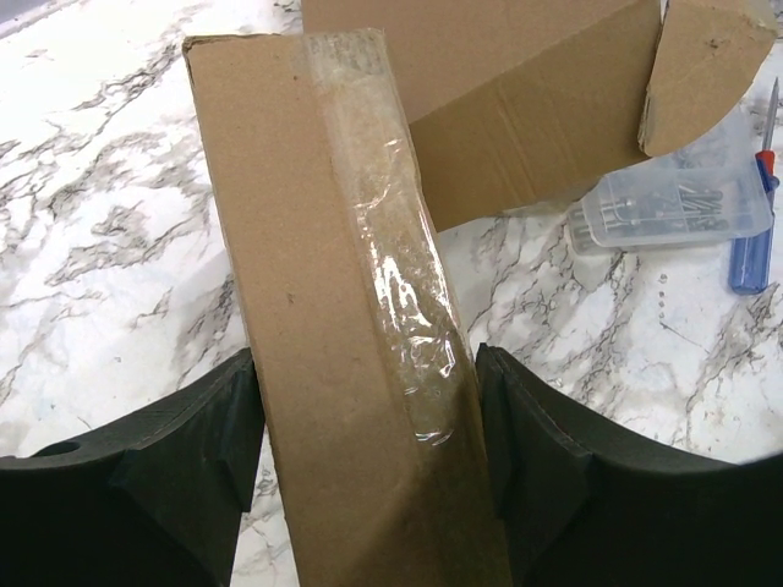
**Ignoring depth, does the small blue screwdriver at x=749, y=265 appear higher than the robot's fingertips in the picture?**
yes

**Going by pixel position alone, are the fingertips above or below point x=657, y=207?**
below

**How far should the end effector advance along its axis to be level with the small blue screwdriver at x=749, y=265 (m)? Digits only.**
0.169

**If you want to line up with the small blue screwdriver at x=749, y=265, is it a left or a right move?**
right

